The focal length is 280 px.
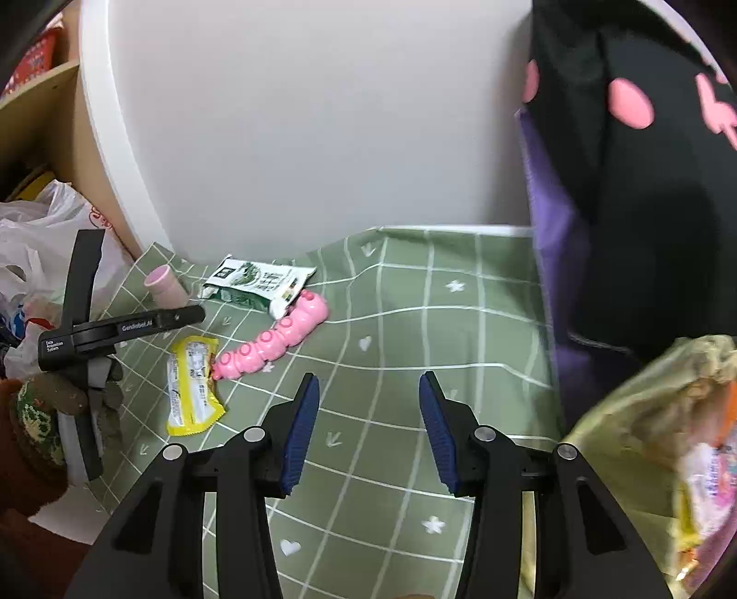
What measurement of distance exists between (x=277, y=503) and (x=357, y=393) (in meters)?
0.121

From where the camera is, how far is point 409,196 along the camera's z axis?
0.273 m

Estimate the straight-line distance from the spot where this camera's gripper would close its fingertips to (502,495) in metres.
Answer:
0.083

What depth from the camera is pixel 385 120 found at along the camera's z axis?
0.224 metres

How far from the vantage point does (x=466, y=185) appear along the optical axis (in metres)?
0.247

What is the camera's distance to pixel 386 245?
0.913 feet

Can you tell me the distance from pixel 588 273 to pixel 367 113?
23.2 cm

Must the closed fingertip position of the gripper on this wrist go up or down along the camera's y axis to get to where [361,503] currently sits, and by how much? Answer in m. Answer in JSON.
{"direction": "down", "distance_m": 0.106}

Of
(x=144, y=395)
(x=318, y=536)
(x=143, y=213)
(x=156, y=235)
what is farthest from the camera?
(x=156, y=235)

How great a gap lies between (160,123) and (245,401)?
407mm

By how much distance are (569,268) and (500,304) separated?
0.222ft

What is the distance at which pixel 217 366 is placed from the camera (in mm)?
266

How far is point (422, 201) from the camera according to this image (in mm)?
273

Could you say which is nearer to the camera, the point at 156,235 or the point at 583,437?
the point at 583,437

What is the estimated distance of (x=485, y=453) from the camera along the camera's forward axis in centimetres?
6.9

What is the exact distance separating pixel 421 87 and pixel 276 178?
0.629 ft

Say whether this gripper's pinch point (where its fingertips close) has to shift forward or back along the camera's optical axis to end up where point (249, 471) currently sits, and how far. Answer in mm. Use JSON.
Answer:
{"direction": "back", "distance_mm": 68}

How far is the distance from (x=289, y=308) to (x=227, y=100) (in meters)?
0.265

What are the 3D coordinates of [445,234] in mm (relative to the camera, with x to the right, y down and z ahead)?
(69, -68, 243)

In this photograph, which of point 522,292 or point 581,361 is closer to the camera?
point 581,361

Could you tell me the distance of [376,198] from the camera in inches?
11.26

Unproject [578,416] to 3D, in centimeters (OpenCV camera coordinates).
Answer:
(16.9, 8.5, 17.2)

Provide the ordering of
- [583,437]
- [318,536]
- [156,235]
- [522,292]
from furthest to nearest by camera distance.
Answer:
1. [156,235]
2. [522,292]
3. [318,536]
4. [583,437]

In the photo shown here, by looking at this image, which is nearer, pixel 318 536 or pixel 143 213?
pixel 318 536

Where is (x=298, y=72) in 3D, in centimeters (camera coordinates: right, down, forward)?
(-6.9, -23.5, 20.2)

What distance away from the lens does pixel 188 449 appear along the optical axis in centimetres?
21.3

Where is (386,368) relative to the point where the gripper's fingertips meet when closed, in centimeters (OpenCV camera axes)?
(1.4, 1.5, 12.0)
